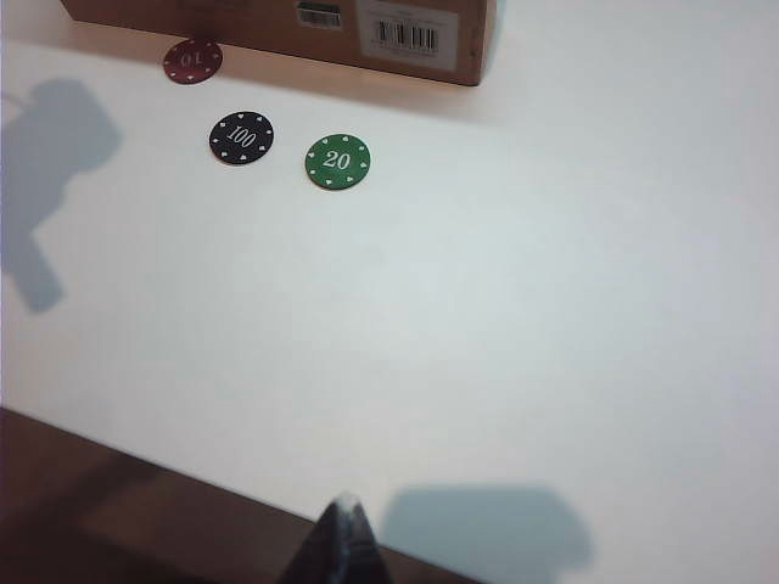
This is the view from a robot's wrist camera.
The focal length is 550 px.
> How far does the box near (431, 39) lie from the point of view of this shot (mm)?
322
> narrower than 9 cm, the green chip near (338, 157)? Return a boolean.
True
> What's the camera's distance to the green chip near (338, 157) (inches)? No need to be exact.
13
